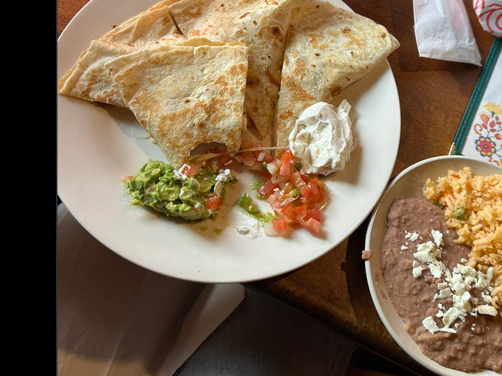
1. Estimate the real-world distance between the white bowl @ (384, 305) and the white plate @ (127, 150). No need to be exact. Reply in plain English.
It comes to 23 cm.
